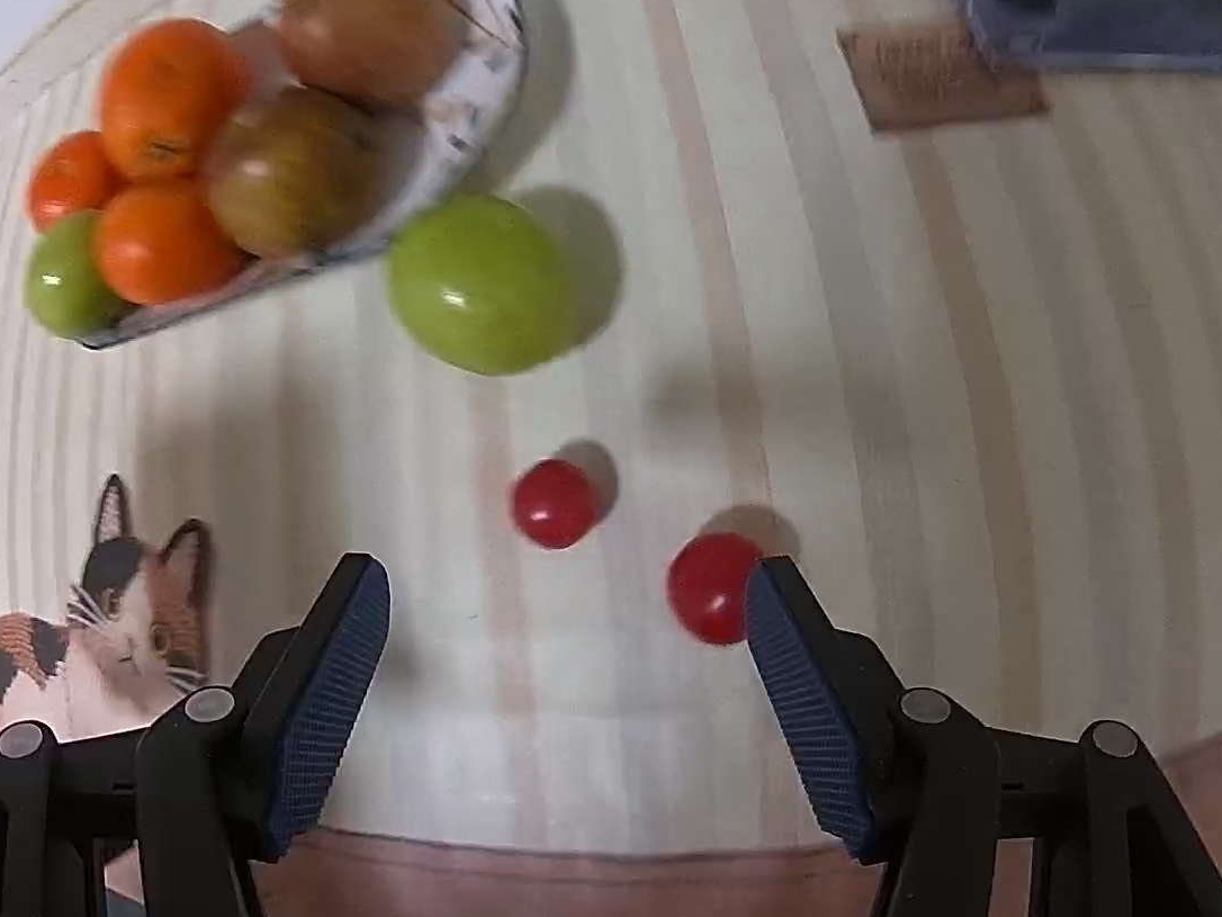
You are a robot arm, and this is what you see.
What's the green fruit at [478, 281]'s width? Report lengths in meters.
0.051
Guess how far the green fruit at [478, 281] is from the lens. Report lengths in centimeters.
19.4
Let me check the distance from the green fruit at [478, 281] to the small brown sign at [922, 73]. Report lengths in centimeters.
17.6
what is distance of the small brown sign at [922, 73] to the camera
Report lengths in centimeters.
21.1
